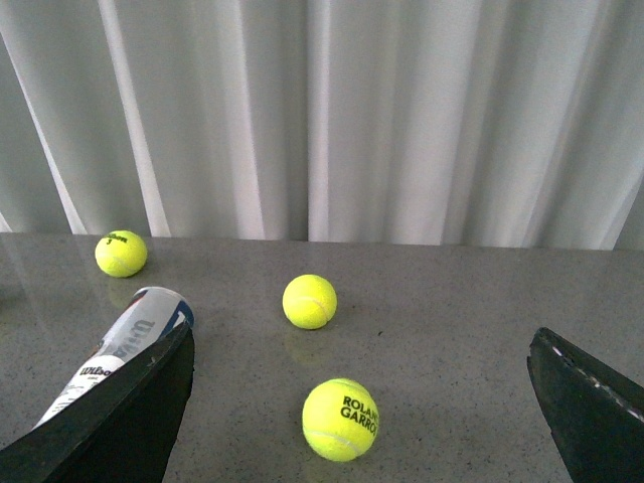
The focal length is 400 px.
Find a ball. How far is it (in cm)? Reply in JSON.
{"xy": [340, 420], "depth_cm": 33.4}
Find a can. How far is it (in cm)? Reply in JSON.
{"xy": [157, 309], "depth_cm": 41.7}
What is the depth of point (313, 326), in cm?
50.3
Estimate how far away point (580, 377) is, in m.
0.081
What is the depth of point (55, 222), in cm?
74.7
